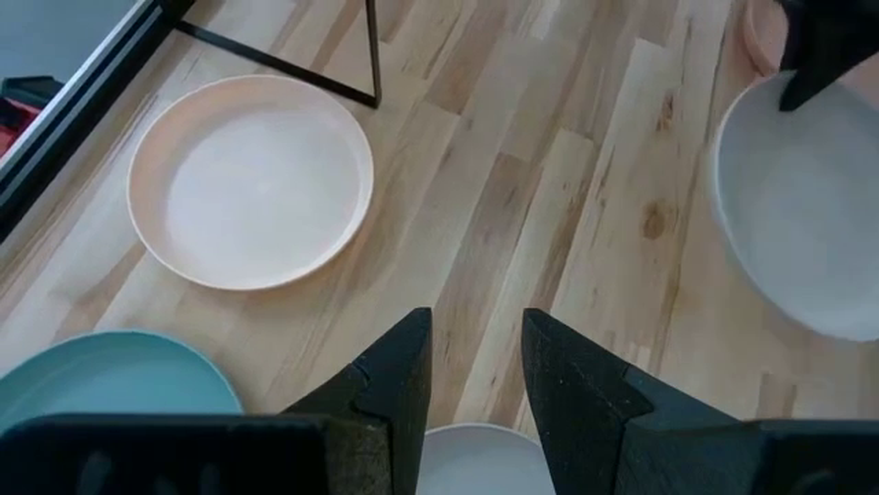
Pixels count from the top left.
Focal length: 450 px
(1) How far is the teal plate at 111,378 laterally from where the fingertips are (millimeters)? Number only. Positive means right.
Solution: -243
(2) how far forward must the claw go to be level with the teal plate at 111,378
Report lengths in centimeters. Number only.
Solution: 16.3
